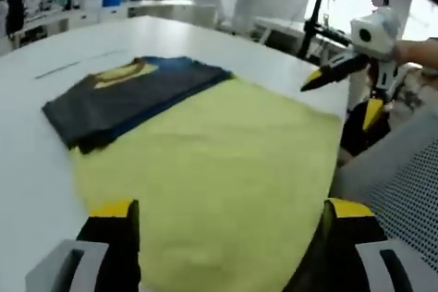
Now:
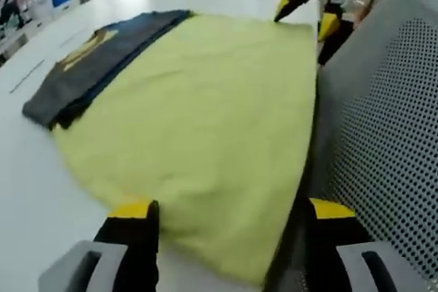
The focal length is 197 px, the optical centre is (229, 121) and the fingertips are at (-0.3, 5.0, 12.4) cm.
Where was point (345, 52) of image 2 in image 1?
[367, 157]
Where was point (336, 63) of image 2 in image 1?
[357, 166]
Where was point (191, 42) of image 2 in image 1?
[226, 108]
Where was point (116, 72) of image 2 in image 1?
[147, 116]
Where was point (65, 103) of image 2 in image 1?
[88, 129]
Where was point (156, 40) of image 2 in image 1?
[193, 95]
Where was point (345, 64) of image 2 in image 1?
[365, 169]
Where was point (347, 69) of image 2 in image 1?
[367, 175]
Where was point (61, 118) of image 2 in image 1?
[82, 143]
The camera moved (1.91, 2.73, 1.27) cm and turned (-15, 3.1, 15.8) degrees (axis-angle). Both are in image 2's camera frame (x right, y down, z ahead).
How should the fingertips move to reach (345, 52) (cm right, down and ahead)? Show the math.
Same point in image 1: (367, 157)
Lens distortion: too large to triangulate
Depth by eye ≈ 18.8 cm
Right of the camera ≈ 13.3 cm
Down from the camera ≈ -8.0 cm
From the fingertips = (right, down, depth) - fingertips = (13.3, -8.0, 18.8) - (-0.3, 5.0, 12.4) = (13.6, -13.0, 6.4) cm
Between the fingers? no
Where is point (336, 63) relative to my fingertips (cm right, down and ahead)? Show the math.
Same point in image 1: (357, 166)
Lens distortion: too large to triangulate
Depth by eye ≈ 19.8 cm
Right of the camera ≈ 12.5 cm
Down from the camera ≈ -6.8 cm
From the fingertips = (right, down, depth) - fingertips = (12.5, -6.8, 19.8) - (-0.3, 5.0, 12.4) = (12.8, -11.8, 7.4) cm
Between the fingers? no
